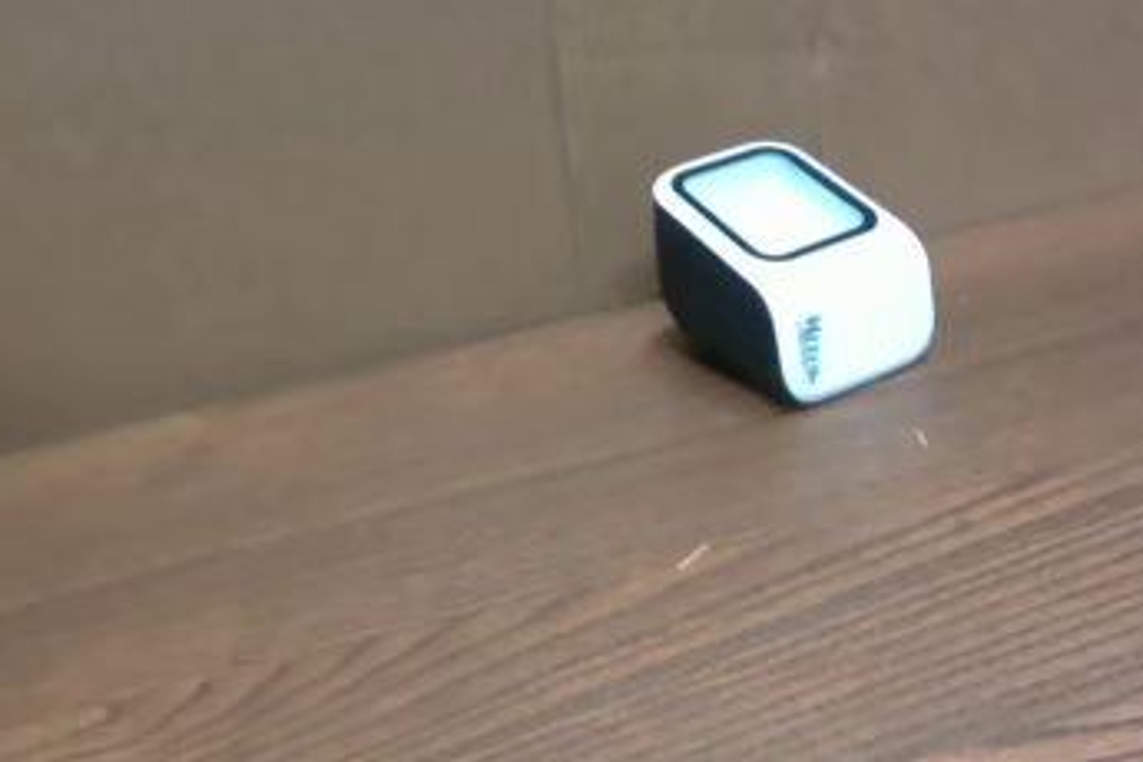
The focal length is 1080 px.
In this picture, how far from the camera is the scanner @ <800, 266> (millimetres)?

477 mm

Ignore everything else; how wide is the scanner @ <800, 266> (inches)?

4.5 in

